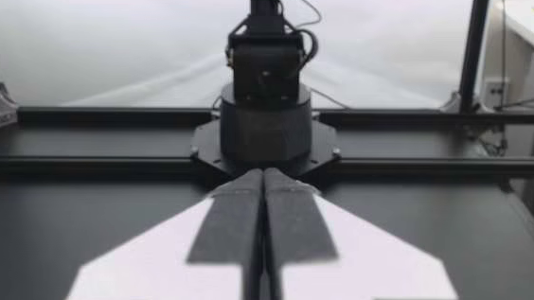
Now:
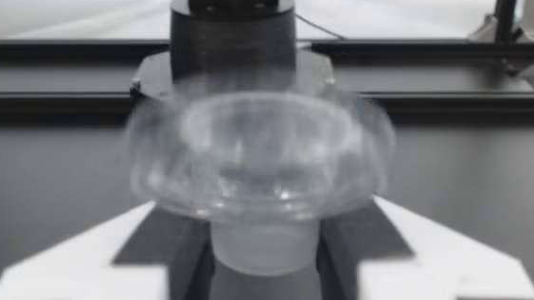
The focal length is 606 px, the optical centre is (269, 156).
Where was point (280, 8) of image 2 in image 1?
[300, 100]
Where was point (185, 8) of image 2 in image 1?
[231, 98]
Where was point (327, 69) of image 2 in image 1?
[333, 140]
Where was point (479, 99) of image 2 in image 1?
[445, 164]
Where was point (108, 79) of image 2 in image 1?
[168, 142]
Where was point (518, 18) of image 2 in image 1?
[477, 95]
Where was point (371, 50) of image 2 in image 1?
[366, 118]
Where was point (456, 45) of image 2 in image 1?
[431, 115]
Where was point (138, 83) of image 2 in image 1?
[197, 152]
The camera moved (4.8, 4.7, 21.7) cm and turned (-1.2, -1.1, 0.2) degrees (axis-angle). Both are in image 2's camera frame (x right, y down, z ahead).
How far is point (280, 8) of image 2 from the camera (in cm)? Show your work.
Match in image 1: (300, 100)
Lens distortion: small
Without the rotation = (300, 100) rotated by (1.2, 1.1, -0.2) degrees = (312, 87)
Disparity in y = 87 - 8 = 79 px
Pixels from centre = 87 - 156 = -69 px
Depth = (focal length · move down - pixels from centre · move ahead) / disparity = (606 · 4.7 - (-69) · 21.7) / 79 = (2848.2 - (-1497.3)) / 79 = 4345.5 / 79 = 55.0 cm
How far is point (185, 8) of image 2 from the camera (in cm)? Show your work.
Match in image 1: (231, 98)
Lens distortion: small
Without the rotation = (231, 98) rotated by (1.2, 1.1, -0.2) degrees = (242, 85)
Disparity in y = 85 - 8 = 77 px
Pixels from centre = 85 - 156 = -71 px
Depth = (focal length · move down - pixels from centre · move ahead) / disparity = (606 · 4.7 - (-71) · 21.7) / 77 = (2848.2 - (-1540.7)) / 77 = 4388.9 / 77 = 57.0 cm
